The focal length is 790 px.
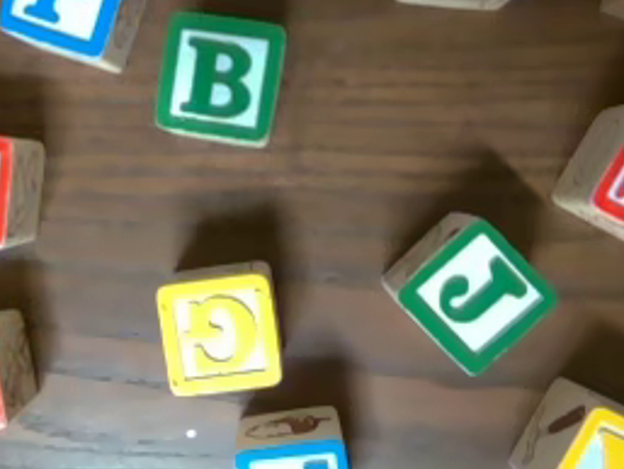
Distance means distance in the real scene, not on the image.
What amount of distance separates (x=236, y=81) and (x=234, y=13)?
38mm

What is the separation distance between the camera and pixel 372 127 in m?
0.235

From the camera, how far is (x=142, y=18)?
22.9 centimetres

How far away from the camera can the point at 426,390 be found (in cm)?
24.1

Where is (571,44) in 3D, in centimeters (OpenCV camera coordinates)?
(7.1, -5.3, 23.5)

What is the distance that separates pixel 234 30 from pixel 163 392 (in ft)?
0.361

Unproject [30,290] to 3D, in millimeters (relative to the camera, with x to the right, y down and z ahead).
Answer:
(-88, 17, 234)

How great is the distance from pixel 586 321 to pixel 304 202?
88mm

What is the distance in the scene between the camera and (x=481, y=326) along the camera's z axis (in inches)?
8.23

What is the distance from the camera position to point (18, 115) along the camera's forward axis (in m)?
0.230

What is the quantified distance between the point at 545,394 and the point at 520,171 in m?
0.066

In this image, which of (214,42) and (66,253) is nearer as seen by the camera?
(214,42)

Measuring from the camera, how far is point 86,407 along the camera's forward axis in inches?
9.35

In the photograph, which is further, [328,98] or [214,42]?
[328,98]

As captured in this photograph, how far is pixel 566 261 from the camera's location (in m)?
0.240

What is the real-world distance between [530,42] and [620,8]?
2.3 centimetres

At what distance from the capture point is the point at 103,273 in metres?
0.235

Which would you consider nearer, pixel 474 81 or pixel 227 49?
pixel 227 49

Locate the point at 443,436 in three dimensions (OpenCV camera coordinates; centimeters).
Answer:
(3.8, 6.1, 24.2)

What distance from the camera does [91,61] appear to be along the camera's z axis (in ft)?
0.687

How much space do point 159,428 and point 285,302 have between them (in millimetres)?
56
